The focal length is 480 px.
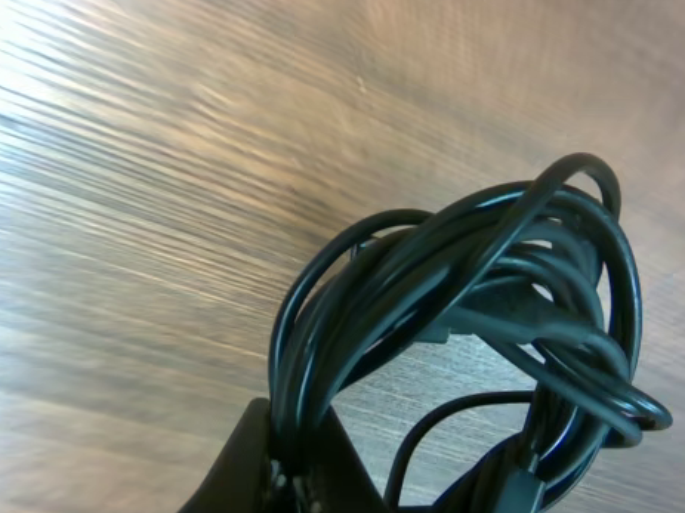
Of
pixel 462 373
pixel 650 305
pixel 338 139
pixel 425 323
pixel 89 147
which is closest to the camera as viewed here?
pixel 425 323

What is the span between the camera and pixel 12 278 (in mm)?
133

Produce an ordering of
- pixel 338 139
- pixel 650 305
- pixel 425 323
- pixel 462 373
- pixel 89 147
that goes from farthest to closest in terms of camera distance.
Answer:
pixel 650 305 > pixel 462 373 > pixel 338 139 > pixel 89 147 > pixel 425 323

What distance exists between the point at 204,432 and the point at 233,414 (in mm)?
11

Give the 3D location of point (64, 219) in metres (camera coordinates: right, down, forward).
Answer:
(-0.083, -0.011, 0.135)

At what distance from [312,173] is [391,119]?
0.032 metres

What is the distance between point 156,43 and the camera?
0.135m

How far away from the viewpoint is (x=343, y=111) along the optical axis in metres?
0.155

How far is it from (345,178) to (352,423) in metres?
0.089

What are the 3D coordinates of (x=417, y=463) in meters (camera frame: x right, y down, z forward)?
(0.029, 0.080, 0.188)

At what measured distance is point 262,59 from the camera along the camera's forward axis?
145mm

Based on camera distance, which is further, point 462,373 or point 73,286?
point 462,373

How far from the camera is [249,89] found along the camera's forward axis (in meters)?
0.145

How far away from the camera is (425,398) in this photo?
18.4 cm

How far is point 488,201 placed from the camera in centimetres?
10.4

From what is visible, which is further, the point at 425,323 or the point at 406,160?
the point at 406,160

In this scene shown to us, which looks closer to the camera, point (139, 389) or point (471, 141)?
point (139, 389)

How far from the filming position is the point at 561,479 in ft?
0.410

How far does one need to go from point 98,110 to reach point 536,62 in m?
0.146

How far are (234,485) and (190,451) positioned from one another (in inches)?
4.45

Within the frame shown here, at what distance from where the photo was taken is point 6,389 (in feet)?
0.453

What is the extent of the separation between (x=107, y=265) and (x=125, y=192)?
2.3 centimetres

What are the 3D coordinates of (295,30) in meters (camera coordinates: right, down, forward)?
(-0.015, -0.070, 0.146)
